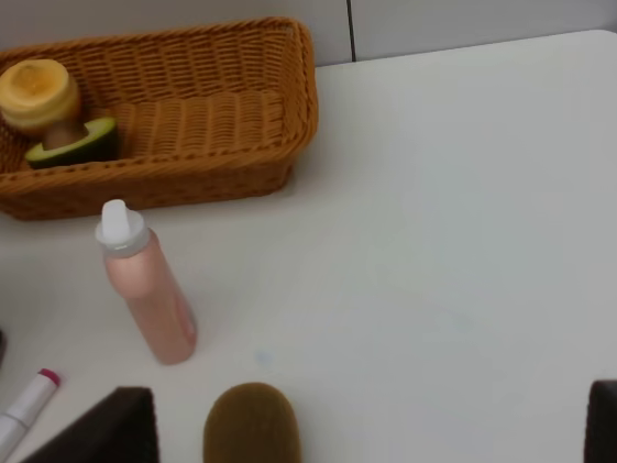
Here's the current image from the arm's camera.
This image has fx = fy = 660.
the marker at (20, 416) horizontal side vs hand ... Left
the pink bottle at (138, 269) side-to-side offset from the fingertips ... Left 4.8 in
the marker at (20, 416) offset from the gripper tips along pointing direction ... 9.8 in
